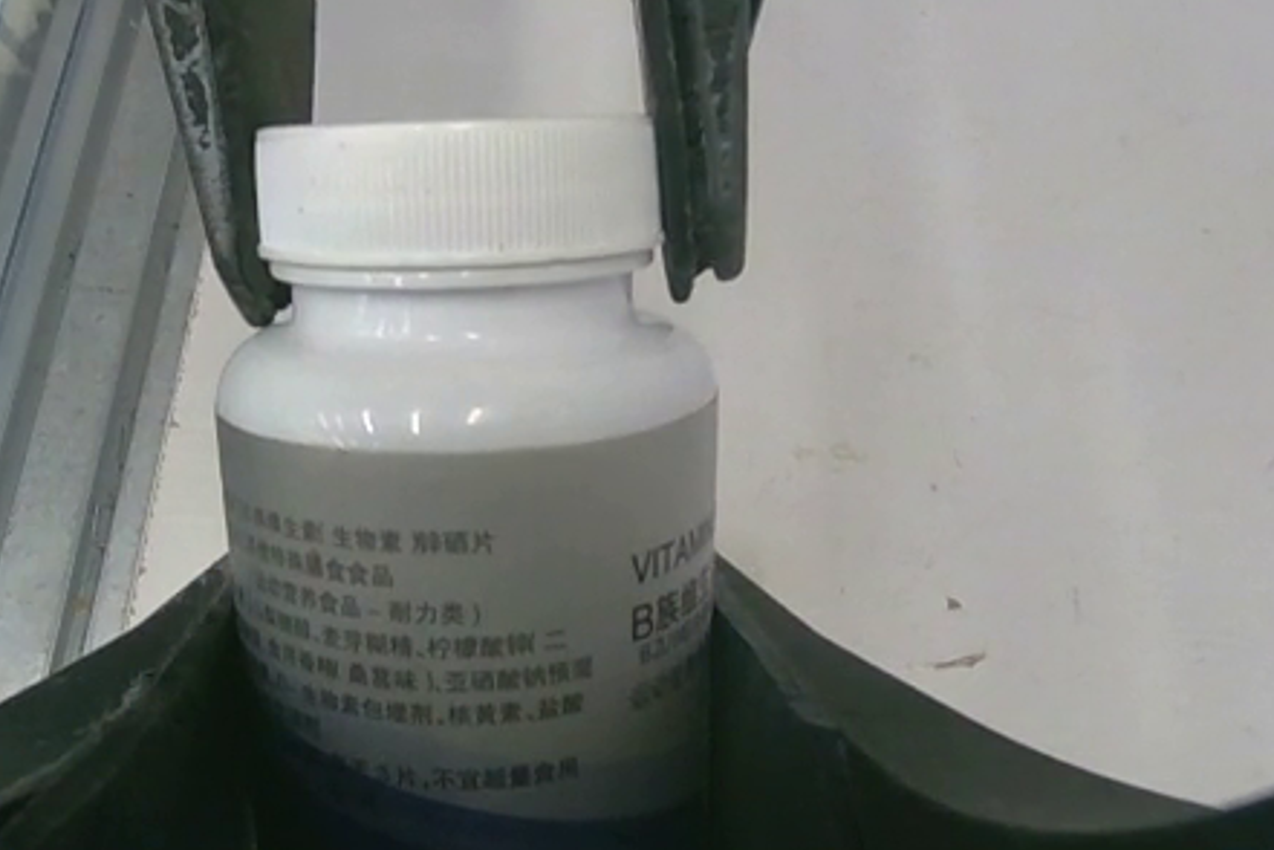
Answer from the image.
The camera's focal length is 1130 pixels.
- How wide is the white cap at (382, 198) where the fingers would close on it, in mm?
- around 12 millimetres
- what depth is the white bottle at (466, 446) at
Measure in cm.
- around 9.4 centimetres
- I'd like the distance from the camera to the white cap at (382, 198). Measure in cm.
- around 9.4 centimetres
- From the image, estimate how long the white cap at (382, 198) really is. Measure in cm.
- around 3.6 centimetres
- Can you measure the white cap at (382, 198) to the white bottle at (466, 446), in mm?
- around 22 millimetres
